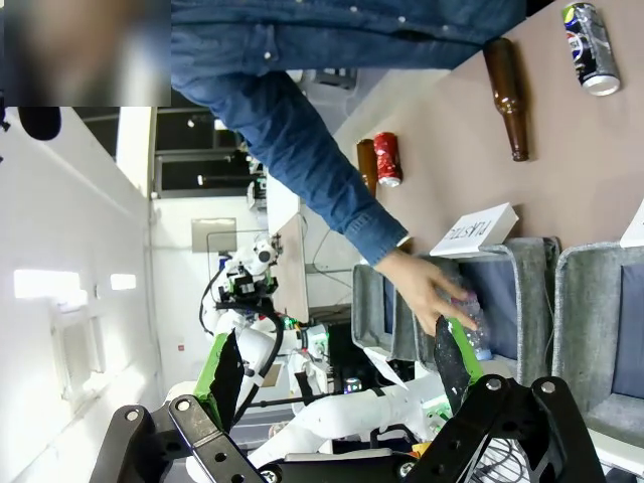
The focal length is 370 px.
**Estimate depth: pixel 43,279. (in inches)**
81.9 in

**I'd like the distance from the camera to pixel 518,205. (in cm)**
48.3 cm

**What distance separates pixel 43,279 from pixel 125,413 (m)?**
2.728 m

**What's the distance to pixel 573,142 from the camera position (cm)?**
37.4 cm

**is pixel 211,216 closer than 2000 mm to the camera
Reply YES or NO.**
NO

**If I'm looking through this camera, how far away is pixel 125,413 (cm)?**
8.8 cm

